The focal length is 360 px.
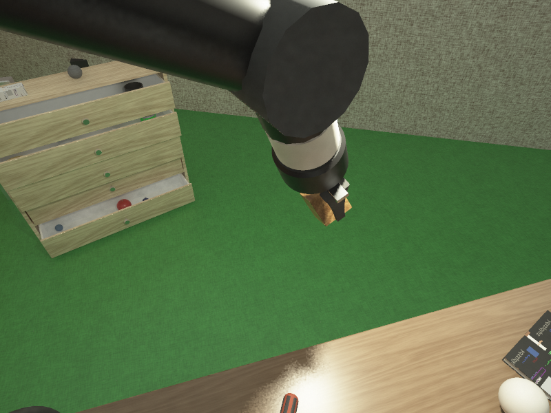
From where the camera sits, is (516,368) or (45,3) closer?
(45,3)

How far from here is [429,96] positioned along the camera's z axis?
7.886 feet

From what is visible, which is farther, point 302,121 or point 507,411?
point 507,411

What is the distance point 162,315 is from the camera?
1580mm

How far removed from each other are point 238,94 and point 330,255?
5.318ft

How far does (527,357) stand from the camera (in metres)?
0.55

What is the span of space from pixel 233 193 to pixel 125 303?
0.86 meters

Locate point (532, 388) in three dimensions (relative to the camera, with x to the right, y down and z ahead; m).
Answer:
(0.335, 0.238, 0.472)

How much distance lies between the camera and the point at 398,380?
533mm

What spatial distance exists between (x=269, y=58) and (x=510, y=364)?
1.926ft

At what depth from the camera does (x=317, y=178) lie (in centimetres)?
37.2

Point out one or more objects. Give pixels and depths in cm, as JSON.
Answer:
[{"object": "ball", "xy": [522, 397], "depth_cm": 46.7}]

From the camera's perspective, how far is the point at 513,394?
0.47 meters

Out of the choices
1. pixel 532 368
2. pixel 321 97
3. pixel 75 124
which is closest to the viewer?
pixel 321 97

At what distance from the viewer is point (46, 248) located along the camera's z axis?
173.3 centimetres

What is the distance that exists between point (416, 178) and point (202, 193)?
1.33 meters

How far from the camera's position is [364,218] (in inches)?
79.08

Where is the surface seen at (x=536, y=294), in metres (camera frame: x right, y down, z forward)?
(0.460, 0.156, 0.638)
